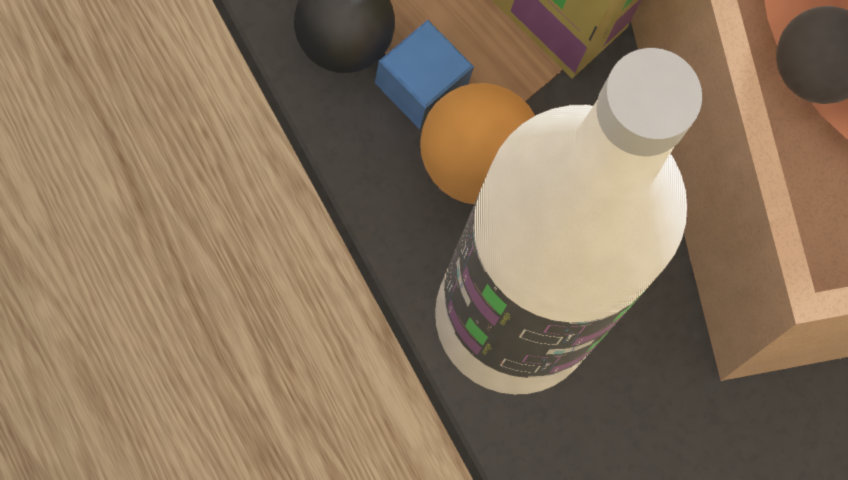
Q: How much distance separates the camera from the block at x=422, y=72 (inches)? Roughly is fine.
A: 32 inches
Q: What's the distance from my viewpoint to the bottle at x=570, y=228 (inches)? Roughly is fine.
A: 24 inches
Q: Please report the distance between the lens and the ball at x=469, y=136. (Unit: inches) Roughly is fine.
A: 31 inches
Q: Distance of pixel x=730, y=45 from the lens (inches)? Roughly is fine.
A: 29 inches
